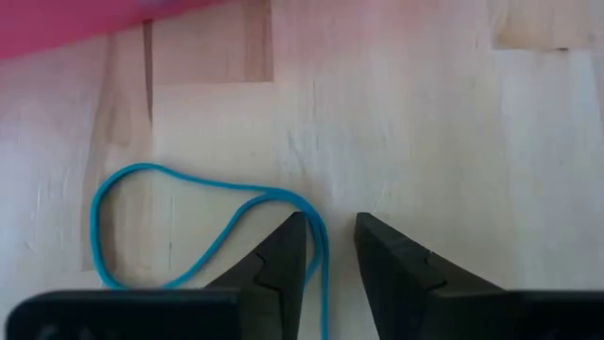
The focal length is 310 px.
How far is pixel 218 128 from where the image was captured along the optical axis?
110 millimetres

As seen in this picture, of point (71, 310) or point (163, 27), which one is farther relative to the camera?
point (163, 27)

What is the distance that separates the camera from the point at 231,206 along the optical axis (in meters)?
0.110

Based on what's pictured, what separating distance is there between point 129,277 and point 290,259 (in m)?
0.071

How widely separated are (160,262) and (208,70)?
0.234ft

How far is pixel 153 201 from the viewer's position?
0.109 m

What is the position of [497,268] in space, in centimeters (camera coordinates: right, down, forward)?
(7.2, 3.6, 11.3)

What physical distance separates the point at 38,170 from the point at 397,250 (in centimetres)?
12.4

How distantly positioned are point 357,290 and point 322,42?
92mm

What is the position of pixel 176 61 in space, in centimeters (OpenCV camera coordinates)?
(-4.6, -4.0, 11.1)

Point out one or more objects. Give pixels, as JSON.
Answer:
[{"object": "blue rubber band", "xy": [189, 222]}]

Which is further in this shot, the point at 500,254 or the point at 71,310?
the point at 500,254

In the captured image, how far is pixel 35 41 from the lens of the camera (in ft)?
0.346

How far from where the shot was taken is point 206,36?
11.1 centimetres

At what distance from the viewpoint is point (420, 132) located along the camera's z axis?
113 mm

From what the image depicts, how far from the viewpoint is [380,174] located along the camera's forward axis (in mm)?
112

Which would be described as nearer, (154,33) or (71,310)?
(71,310)

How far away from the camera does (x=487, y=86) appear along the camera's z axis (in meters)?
0.115
